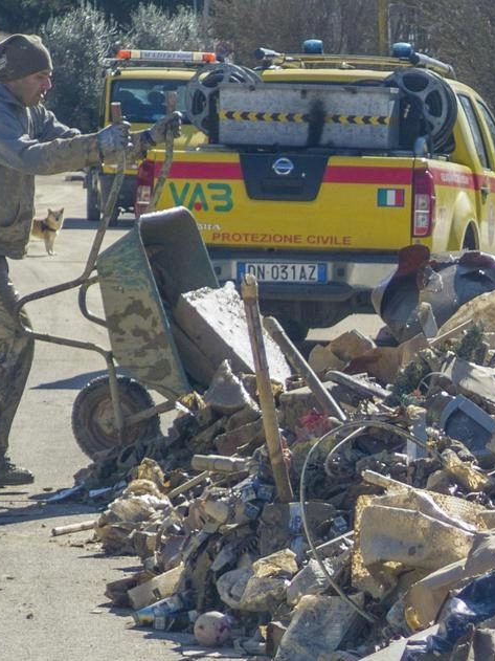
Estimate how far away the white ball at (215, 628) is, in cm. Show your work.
Opposite edges: (192, 628), (231, 628)
Actual size: about 12.9 cm
Apparent size = 231 - 192 = 39 px
Focal length: about 3110 px
Depth = focal length * actual size / apparent size = 3110 * 12.9 / 39 = 1028.7 cm
